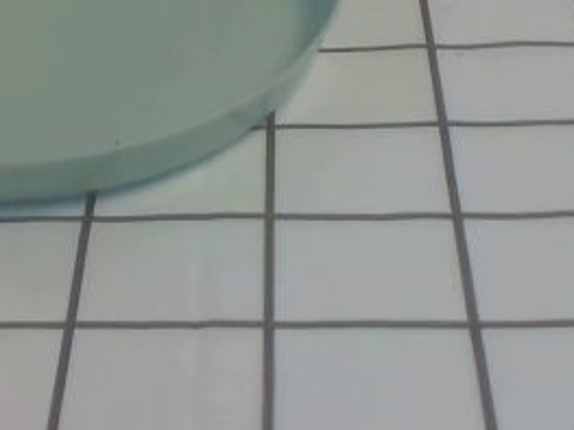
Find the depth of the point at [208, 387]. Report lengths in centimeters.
29.9
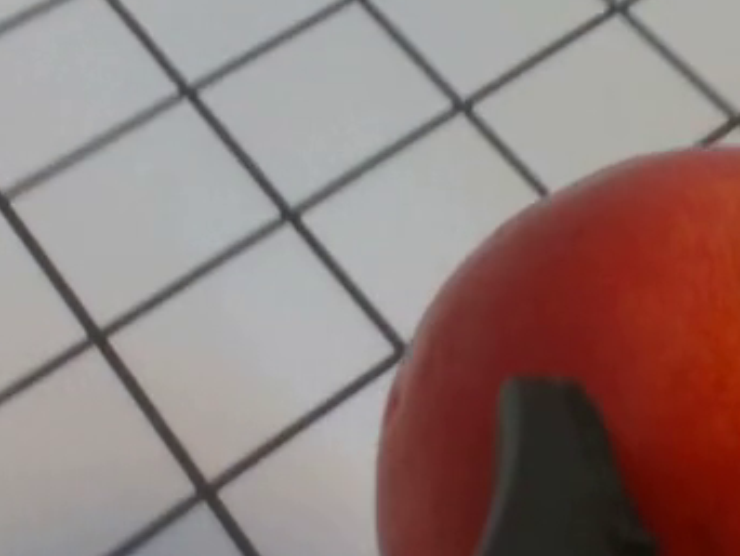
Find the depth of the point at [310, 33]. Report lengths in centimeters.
29.1
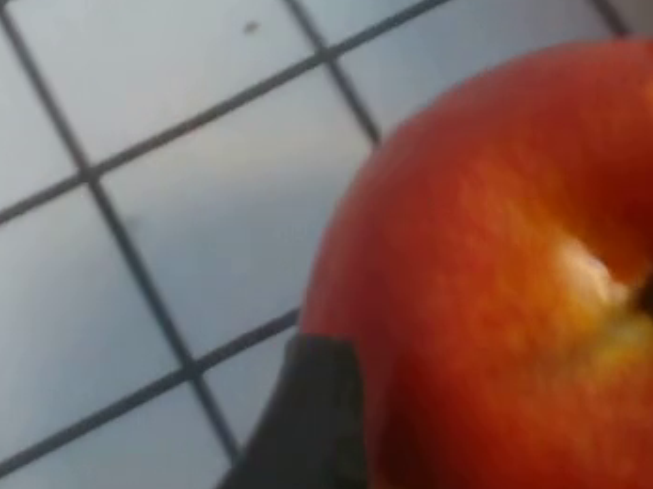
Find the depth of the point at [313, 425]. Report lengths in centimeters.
9.5
